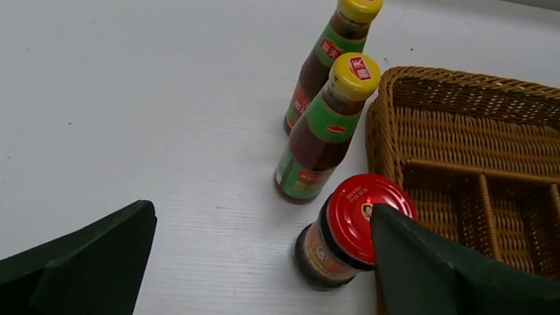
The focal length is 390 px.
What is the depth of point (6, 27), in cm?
45.1
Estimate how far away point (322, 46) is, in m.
0.331
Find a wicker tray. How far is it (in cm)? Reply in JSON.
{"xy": [494, 156], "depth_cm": 47.6}
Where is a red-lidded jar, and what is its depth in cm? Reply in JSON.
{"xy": [333, 250], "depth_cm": 28.0}
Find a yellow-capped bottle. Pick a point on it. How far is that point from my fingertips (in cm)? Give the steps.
Where the fingertips would meet: pixel (260, 211), depth: about 14.9 cm
Yellow-capped bottle: pixel (320, 138), depth: about 30.5 cm
Ahead = object depth - fingertip depth = 30.5 - 14.9 = 15.6 cm
Right of the fingertips: about 4.1 cm
Down from the fingertips: about -3.9 cm
Total distance = sqrt(ahead^2 + right^2 + down^2) = sqrt(15.6^2 + 4.1^2 + (-3.9)^2) = 16.6 cm
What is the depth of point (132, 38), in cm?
47.2
